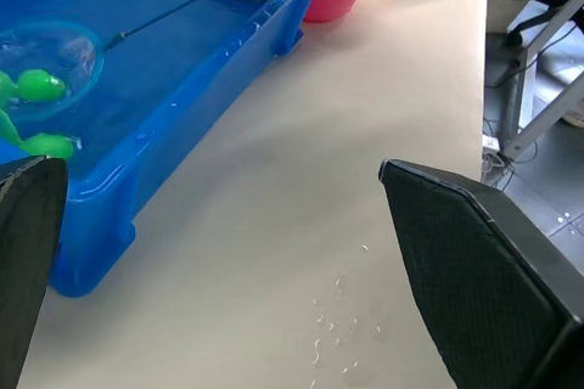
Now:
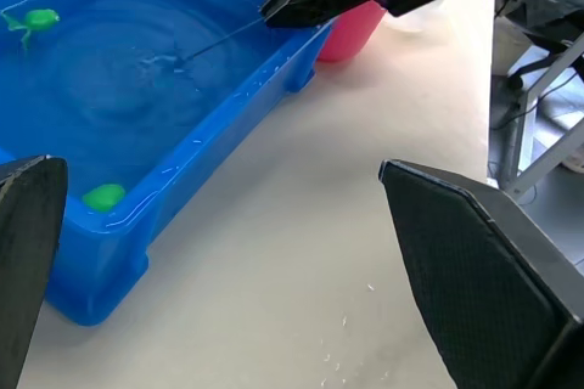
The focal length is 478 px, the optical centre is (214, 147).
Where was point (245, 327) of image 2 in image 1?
[236, 292]
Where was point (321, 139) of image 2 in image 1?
[311, 101]
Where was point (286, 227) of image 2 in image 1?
[276, 191]
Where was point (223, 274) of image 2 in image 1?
[212, 240]
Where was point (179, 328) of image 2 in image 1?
[169, 296]
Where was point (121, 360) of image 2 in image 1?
[110, 330]
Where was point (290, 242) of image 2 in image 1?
[280, 206]
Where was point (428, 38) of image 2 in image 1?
out of view
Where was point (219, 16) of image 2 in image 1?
out of view
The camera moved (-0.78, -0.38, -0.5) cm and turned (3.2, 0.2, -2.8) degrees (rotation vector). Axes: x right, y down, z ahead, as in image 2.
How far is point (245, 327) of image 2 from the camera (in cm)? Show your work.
In image 1: (236, 292)
Lens distortion: small
With the camera's turn undone = (236, 292) rotated by (-3.2, -0.2, 2.8) degrees = (227, 323)
Parallax in x = 227 - 245 = -18 px
Pixels from centre = 227 - 214 = 13 px
Depth = (focal length * move right - pixels from centre * move ahead) / parallax = (478 * (-0.78) - 13 * (-0.5)) / (-18) = (-372.84 - (-6.5)) / (-18) = -366.34 / (-18) = 20.4 cm
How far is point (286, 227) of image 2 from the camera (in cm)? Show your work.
In image 1: (276, 191)
Lens distortion: small
With the camera's turn undone = (276, 191) rotated by (-3.2, -0.2, 2.8) degrees = (272, 221)
Parallax in x = 272 - 286 = -14 px
Pixels from centre = 272 - 214 = 58 px
Depth = (focal length * move right - pixels from centre * move ahead) / parallax = (478 * (-0.78) - 58 * (-0.5)) / (-14) = (-372.84 - (-29)) / (-14) = -343.84 / (-14) = 24.6 cm
